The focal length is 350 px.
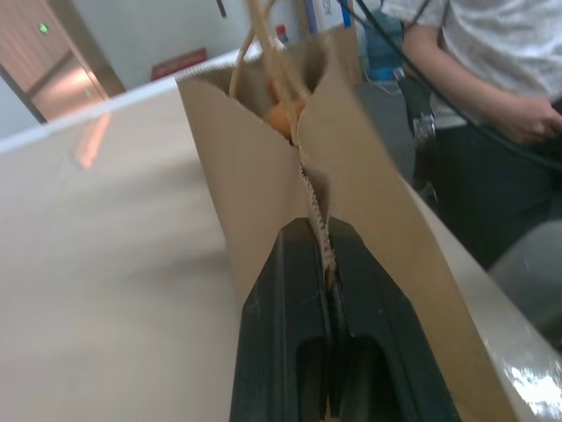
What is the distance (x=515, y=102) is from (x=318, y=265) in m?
0.74

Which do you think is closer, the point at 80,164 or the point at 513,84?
the point at 80,164

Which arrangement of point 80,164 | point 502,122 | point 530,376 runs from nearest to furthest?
point 530,376, point 80,164, point 502,122

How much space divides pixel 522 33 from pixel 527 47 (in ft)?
0.09

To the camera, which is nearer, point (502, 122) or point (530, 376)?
point (530, 376)

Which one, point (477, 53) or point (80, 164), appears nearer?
point (80, 164)

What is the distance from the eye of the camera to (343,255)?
71mm

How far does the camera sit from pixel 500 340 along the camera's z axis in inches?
6.98

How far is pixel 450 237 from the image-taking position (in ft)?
0.76

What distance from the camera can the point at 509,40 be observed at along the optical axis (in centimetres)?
63.7

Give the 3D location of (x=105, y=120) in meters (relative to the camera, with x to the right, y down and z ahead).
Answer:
(-0.309, -0.159, 0.610)

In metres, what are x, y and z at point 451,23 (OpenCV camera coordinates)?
(0.336, -0.367, 0.676)

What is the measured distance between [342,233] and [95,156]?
20.48 inches

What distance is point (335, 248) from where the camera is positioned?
0.07 meters

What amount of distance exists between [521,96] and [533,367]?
66.9cm

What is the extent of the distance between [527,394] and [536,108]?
63.8 centimetres

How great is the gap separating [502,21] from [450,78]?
0.396 feet

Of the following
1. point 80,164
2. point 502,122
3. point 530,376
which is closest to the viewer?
point 530,376

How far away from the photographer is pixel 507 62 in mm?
648

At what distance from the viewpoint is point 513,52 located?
639 mm

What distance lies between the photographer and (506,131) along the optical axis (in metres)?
0.66

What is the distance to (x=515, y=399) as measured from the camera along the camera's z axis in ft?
0.52

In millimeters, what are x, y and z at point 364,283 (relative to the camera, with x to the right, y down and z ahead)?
(16, 14, 65)
